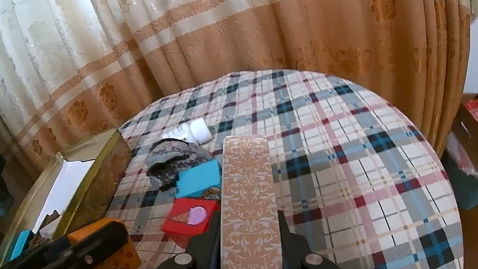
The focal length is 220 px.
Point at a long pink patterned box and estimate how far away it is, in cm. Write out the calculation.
Pixel: (250, 224)
Edges: (221, 205), (276, 205)
Size in pixels = 276 − 221 = 55 px
Actual size ≈ 2.4 cm
Depth = focal length × actual size / size in pixels = 220 × 2.4 / 55 = 9.6 cm
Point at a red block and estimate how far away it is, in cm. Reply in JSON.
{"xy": [188, 217], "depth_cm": 15.3}
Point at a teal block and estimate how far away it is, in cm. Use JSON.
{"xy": [194, 180], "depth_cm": 18.2}
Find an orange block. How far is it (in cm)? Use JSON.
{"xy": [126, 258], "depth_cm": 12.9}
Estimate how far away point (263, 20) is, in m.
0.413
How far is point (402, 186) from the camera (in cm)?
13.3
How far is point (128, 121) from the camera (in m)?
0.436
